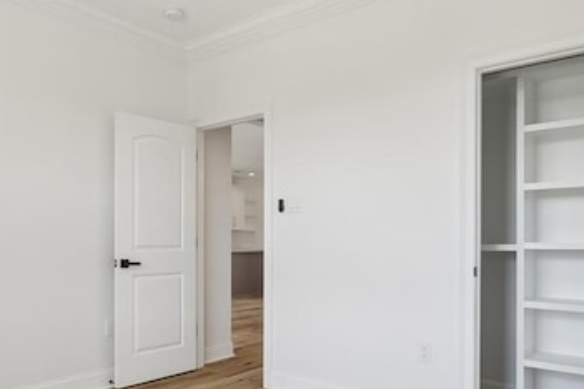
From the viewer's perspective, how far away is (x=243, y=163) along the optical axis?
9.04 m

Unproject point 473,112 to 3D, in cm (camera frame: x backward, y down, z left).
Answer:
(-288, -44, -99)

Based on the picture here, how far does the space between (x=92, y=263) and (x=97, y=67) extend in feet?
4.77

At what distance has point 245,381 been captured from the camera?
3641 millimetres

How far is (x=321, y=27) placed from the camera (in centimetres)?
352

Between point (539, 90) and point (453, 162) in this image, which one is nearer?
point (453, 162)

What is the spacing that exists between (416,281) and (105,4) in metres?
2.82

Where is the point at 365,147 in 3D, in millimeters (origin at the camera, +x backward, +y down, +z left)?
(-3231, -287, -454)

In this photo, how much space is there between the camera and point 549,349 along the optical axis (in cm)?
325

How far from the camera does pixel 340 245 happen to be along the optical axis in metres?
3.27

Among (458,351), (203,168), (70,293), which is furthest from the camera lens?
(203,168)

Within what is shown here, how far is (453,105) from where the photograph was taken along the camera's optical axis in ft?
9.63

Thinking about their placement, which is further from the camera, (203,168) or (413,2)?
(203,168)

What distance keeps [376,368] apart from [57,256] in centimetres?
227

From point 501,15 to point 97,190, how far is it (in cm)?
279

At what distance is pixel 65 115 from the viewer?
3.36 metres

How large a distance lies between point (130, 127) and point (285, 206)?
1.31 meters

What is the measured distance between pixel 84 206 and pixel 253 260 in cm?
626

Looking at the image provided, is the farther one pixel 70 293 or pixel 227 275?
pixel 227 275

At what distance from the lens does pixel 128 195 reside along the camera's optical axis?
358 cm

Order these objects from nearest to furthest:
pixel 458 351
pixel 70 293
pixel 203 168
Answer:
1. pixel 458 351
2. pixel 70 293
3. pixel 203 168

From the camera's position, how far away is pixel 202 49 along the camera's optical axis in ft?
13.6

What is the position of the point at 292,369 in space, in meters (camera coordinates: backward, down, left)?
(-3.41, 1.28, 0.01)
